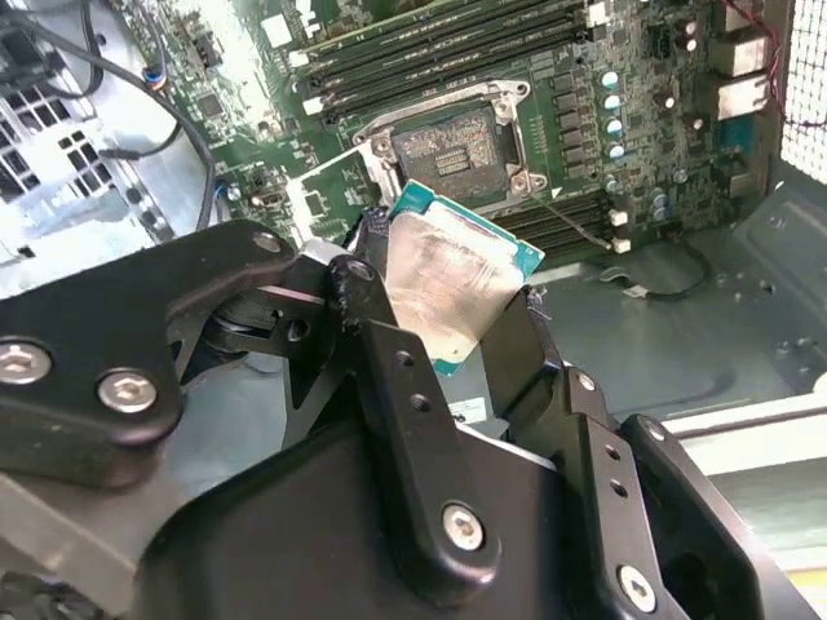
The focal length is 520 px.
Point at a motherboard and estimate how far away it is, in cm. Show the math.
Pixel: (601, 113)
Opposite edges: (203, 131), (751, 131)
Span in the image = 751 - 203 = 548 px
Real span ≈ 30.8 cm
Depth = focal length * real span / span in the image = 520 * 30.8 / 548 = 29.2 cm
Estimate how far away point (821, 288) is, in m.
0.217
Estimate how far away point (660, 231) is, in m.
0.327
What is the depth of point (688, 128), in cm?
28.8
